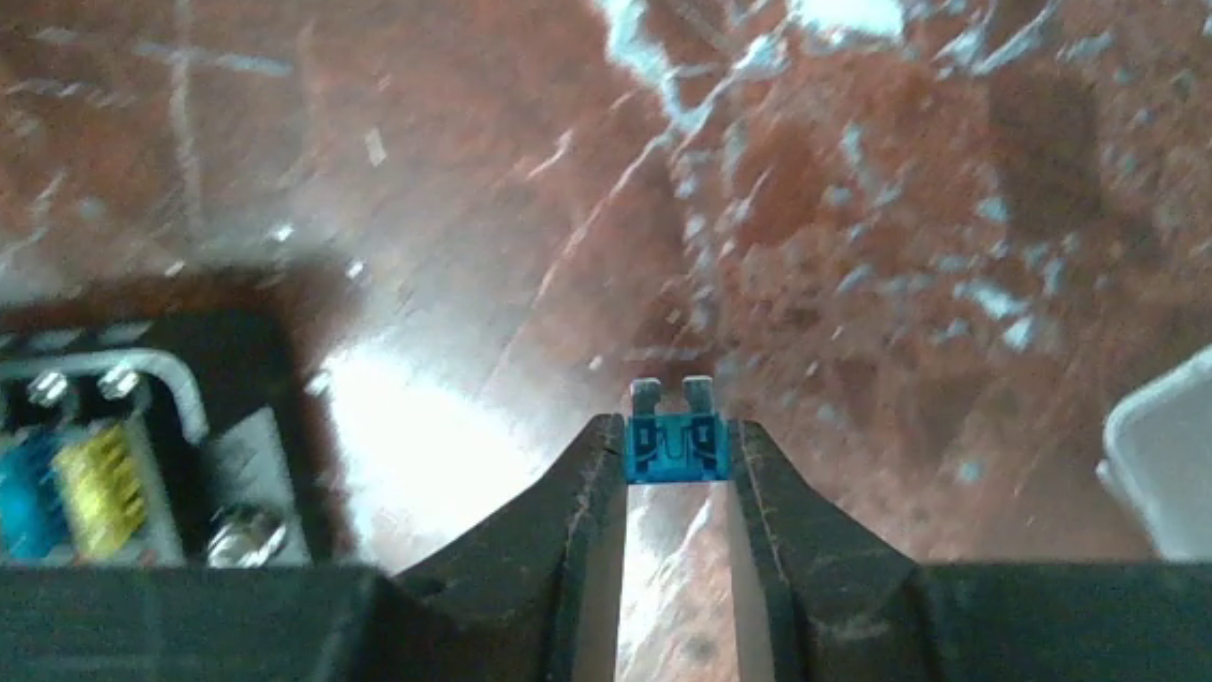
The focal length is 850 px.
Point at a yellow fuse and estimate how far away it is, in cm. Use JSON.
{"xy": [106, 507], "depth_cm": 13.8}
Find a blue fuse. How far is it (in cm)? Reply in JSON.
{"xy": [672, 449], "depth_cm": 14.4}
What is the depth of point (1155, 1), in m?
0.15
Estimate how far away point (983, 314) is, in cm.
16.2
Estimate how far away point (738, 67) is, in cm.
14.9
